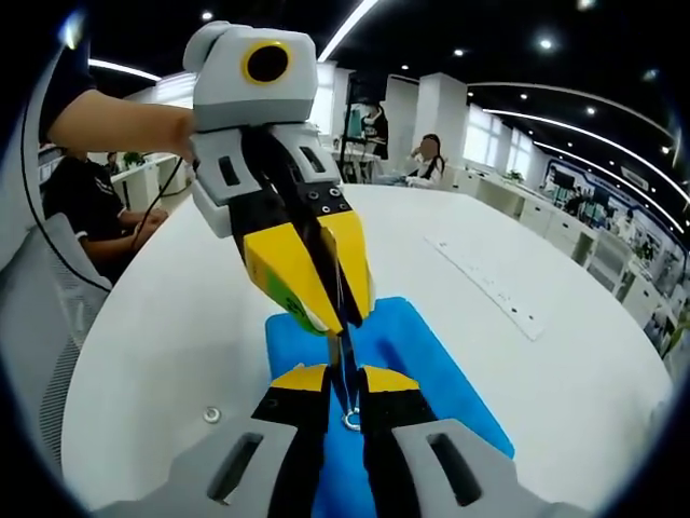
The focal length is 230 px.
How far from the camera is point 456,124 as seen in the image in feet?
10.96

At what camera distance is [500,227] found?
623 millimetres

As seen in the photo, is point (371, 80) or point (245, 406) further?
point (371, 80)

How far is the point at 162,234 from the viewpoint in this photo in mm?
357

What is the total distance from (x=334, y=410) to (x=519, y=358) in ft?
0.71

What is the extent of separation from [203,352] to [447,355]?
0.21 metres

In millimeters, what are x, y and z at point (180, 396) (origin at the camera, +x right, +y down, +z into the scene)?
(-141, 112, 129)

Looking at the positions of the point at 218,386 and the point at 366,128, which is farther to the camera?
the point at 366,128

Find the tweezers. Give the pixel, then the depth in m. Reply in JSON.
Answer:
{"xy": [345, 372], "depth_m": 0.089}

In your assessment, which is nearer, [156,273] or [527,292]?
[156,273]

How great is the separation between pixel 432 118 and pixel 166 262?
4.33m

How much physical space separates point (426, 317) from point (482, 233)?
0.41 m

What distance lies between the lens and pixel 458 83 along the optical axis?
2869mm

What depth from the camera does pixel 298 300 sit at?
7.8 cm

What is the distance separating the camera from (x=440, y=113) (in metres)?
3.16

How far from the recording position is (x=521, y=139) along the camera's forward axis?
162.00 inches

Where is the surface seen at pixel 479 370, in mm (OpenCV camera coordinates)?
(134, 109, 186)

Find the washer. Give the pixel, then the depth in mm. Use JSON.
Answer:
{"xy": [353, 422], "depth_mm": 141}

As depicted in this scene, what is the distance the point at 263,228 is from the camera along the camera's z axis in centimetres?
8.3
